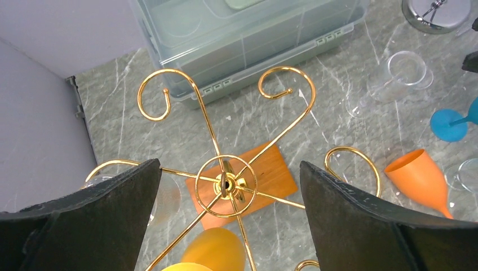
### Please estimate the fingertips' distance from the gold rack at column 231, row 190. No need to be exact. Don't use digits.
eight centimetres

